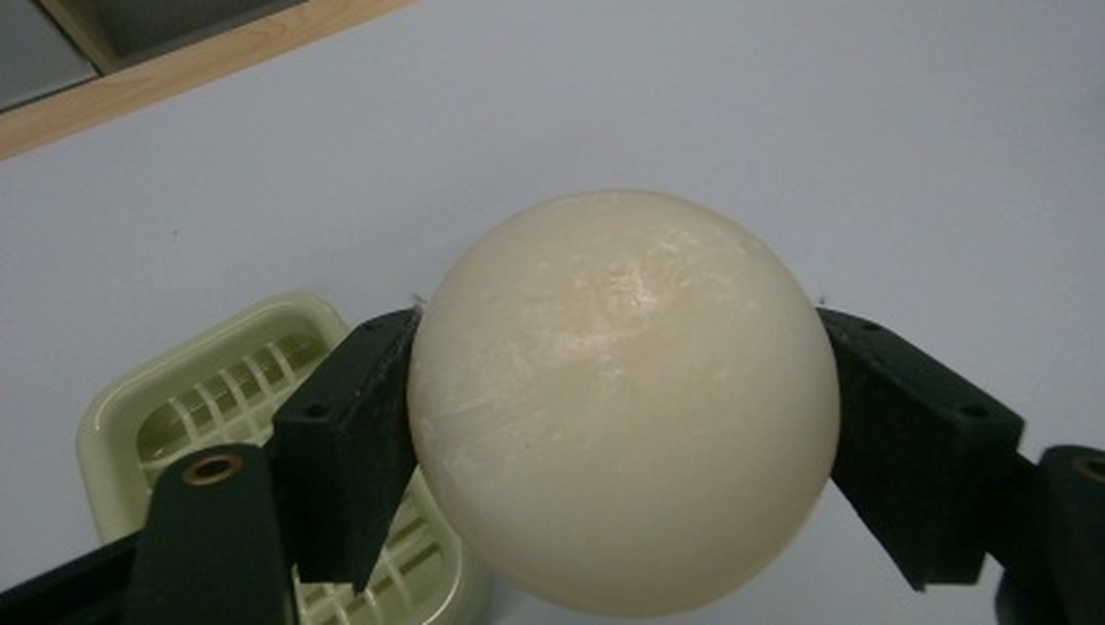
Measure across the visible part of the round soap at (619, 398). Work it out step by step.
True size ≈ 6.0 cm
Endpoints: (471, 250), (775, 553)
Size in pixels = √((775 - 471)² + (553 - 250)²) = 429 px
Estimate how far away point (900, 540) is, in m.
0.076
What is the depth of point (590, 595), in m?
0.070
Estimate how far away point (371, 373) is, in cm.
7.7
